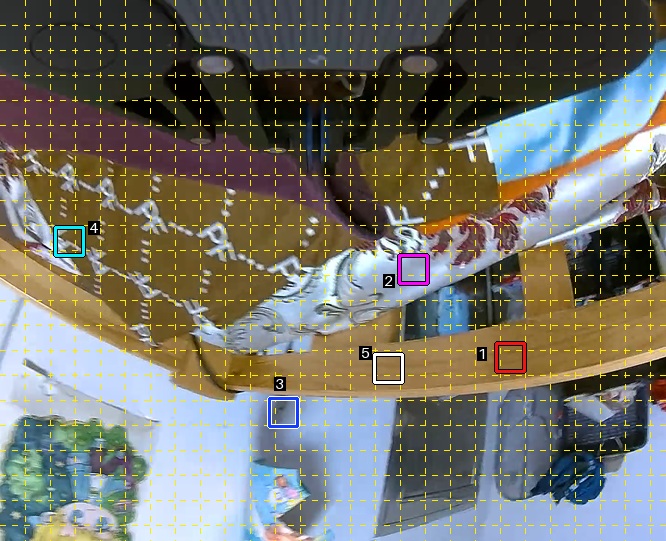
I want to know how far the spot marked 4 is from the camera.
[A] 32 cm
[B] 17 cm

A

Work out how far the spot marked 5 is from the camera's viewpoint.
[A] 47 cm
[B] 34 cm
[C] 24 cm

B

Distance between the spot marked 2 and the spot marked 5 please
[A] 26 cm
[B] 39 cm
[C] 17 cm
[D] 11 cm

D

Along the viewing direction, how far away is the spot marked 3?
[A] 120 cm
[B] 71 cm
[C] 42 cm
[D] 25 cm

B

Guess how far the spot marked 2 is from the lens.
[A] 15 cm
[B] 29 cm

B

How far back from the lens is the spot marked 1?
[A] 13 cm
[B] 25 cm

B

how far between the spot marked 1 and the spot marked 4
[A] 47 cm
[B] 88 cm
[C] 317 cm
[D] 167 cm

A

